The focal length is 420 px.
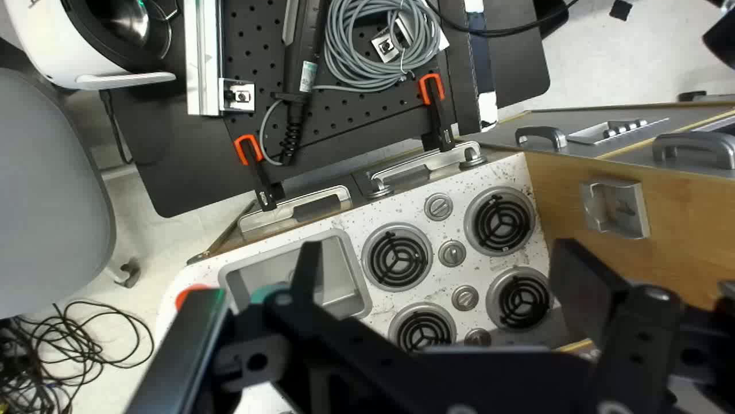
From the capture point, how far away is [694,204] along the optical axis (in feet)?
1.37

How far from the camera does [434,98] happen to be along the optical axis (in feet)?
1.88

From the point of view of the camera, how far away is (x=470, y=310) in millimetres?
808

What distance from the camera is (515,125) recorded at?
1.03m

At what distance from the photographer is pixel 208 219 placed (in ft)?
4.25

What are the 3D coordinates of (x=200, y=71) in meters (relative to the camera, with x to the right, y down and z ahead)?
(-0.211, -0.172, 0.534)

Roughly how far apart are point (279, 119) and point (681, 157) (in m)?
0.49

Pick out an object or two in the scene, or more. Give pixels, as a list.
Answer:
- red cup [181,296]

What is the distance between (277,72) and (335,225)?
0.30 metres

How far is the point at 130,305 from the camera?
1.35 metres

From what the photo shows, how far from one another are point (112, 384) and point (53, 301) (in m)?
0.71

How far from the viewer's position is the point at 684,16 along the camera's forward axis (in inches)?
51.06

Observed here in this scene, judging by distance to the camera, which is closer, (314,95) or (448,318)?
(314,95)

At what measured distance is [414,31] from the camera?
1.824ft

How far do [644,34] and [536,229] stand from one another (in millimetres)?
942

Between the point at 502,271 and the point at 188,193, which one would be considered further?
the point at 502,271

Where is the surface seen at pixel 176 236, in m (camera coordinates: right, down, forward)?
(-0.589, 0.091, 1.304)

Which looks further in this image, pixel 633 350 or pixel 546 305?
pixel 546 305
